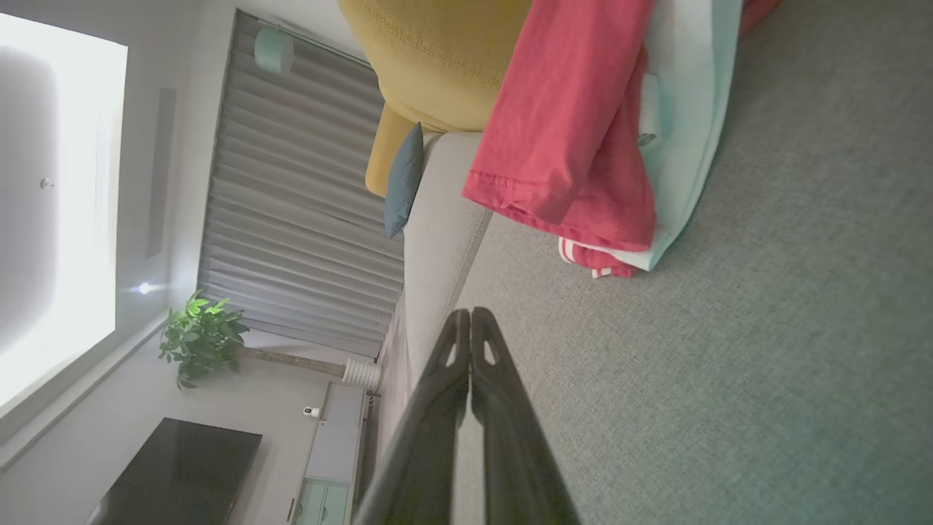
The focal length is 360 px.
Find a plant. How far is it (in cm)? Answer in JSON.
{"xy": [202, 340], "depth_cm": 309.0}
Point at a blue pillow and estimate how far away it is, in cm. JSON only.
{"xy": [410, 157], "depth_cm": 169.6}
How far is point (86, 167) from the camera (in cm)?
223.4
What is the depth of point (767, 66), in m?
0.141
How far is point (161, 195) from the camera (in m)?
3.287
